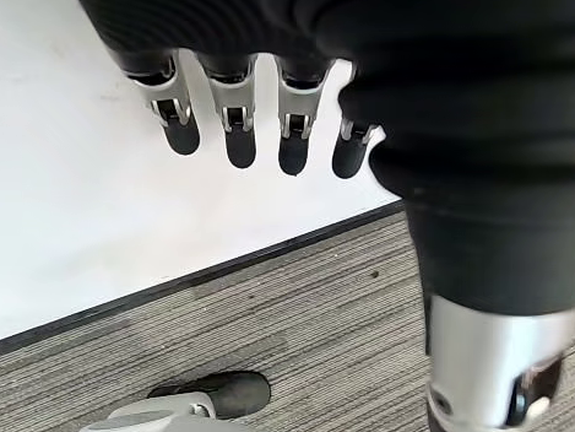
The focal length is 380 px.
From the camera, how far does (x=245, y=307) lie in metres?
0.57

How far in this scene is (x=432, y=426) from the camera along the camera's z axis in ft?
0.33

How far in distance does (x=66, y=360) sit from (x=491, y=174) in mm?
606

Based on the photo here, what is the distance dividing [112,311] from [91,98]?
37.7 centimetres

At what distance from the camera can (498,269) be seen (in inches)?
2.60

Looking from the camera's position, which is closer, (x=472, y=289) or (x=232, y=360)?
(x=472, y=289)

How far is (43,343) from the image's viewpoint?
20.23 inches

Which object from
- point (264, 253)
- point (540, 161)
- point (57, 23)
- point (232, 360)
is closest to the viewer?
point (540, 161)

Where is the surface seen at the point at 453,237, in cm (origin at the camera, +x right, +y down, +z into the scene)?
(2.7, 0.4, 6.6)

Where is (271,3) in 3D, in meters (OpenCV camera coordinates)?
(-0.003, -0.033, 0.065)

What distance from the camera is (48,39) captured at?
192mm

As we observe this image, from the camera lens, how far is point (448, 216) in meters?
0.06

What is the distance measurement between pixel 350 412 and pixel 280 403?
0.11 meters

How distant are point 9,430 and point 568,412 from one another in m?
0.86

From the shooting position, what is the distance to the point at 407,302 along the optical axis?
2.044 feet

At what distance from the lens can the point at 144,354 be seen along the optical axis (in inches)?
20.89

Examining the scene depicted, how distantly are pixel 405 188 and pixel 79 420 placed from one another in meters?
0.60

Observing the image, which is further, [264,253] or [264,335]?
[264,335]

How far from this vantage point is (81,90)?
216mm

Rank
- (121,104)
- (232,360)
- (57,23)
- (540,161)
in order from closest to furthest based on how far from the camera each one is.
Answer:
1. (540,161)
2. (57,23)
3. (121,104)
4. (232,360)

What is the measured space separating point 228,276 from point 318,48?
51.7cm

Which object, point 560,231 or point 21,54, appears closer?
point 560,231

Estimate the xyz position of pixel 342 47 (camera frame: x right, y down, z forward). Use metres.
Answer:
(0.008, -0.026, 0.065)
